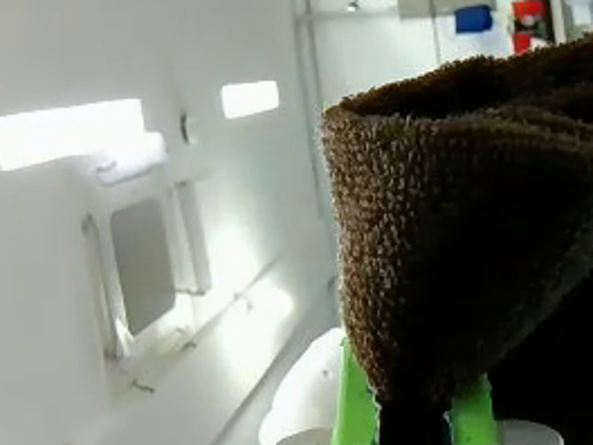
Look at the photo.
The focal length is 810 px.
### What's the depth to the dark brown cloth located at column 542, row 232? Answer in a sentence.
The depth of the dark brown cloth located at column 542, row 232 is 0.12 m.

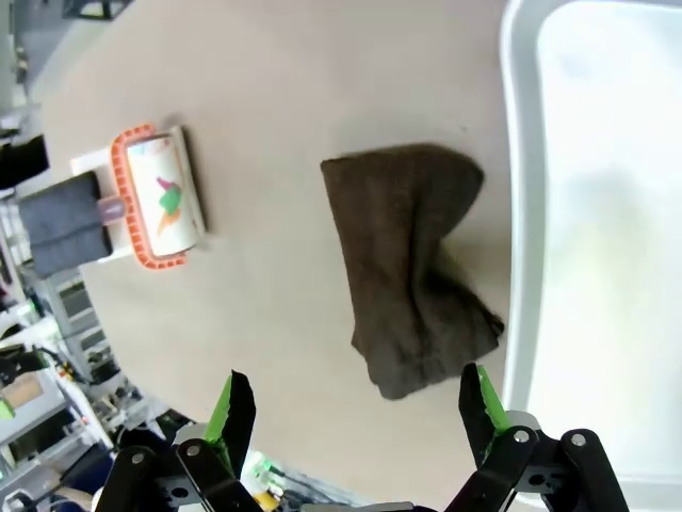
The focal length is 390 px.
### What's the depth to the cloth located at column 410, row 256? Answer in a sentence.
The depth of the cloth located at column 410, row 256 is 0.23 m.

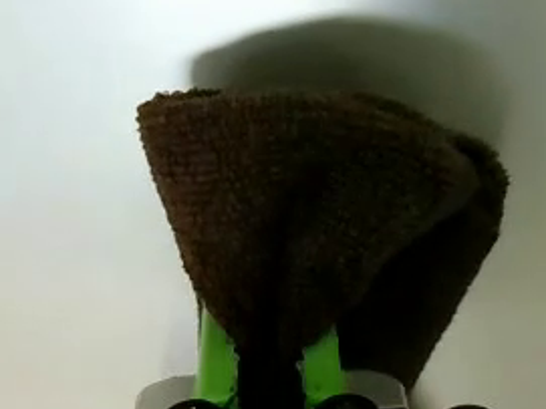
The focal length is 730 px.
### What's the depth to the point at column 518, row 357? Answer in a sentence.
The depth of the point at column 518, row 357 is 0.18 m.

